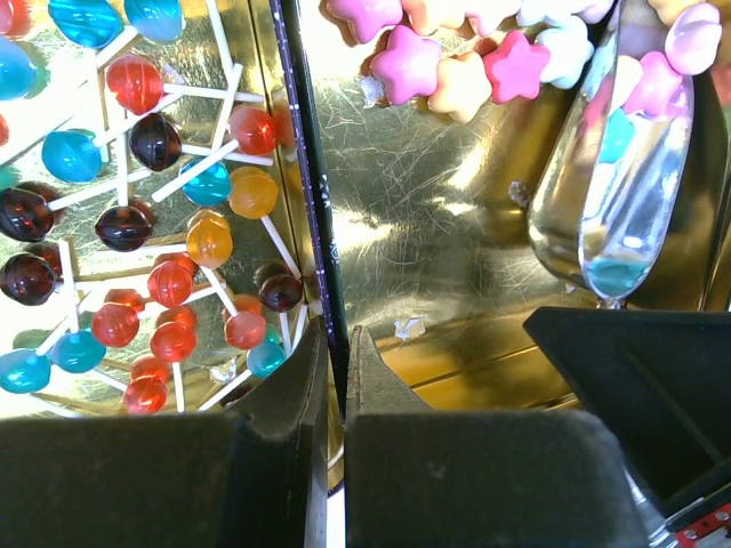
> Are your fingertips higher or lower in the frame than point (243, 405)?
In the frame, the fingertips appear higher than point (243, 405).
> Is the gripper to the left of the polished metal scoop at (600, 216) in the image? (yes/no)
Yes.
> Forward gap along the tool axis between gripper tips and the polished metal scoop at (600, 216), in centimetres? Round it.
About 4 centimetres.
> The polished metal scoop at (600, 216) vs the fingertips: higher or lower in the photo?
The polished metal scoop at (600, 216) is higher in the photo.
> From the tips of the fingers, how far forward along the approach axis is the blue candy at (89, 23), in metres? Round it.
0.05 metres from the fingertips.
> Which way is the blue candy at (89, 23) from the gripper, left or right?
Left.
